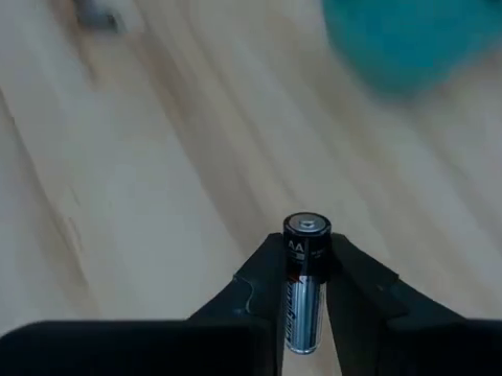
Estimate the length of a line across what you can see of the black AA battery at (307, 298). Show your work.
Actual span ≈ 4.4 cm
Endpoints: (307, 212), (307, 353)
Apparent span = 353 - 212 = 141 px
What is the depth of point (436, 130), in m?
0.22
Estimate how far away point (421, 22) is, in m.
0.23
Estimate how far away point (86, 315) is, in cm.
23.9
